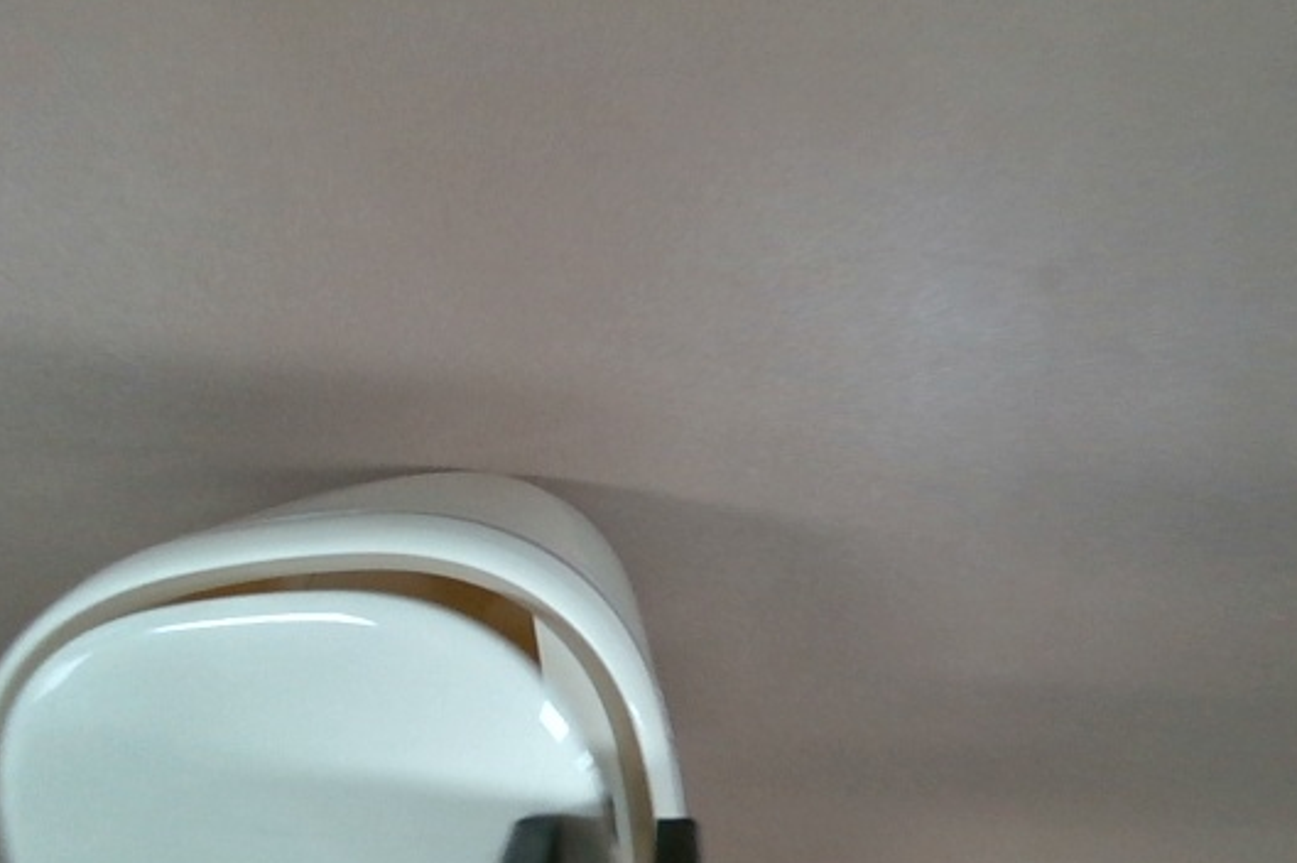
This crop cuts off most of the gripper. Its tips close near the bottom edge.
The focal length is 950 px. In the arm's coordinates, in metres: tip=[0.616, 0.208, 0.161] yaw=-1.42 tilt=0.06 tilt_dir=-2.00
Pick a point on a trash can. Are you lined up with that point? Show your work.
Trash can: pixel (283, 829)
Going straight down, the gripper lands at: (614, 828)
Gap right in the image ≈ -0.059 m
Gap up in the image ≈ -0.002 m
Image right, in the arm's axes = (cos(yaw), sin(yaw)) = (cos(-1.42), sin(-1.42)) = (0.150, -0.989)
Image up, in the arm's axes = (-sin(yaw), cos(yaw)) = (0.989, 0.150)
Move = gap right * image right + gap up * image up = -0.059 * (0.150, -0.989) + (-0.002) * (0.989, 0.150) = (-0.011, 0.058) m
Goal = tip + move = (0.616, 0.208) + (-0.011, 0.058) = (0.605, 0.266) m
Distance to move = sqrt((-0.011)^2 + 0.058^2) = 0.059 m
Lined up (within 0.02 m)? 0.059 >= 0.02, so no
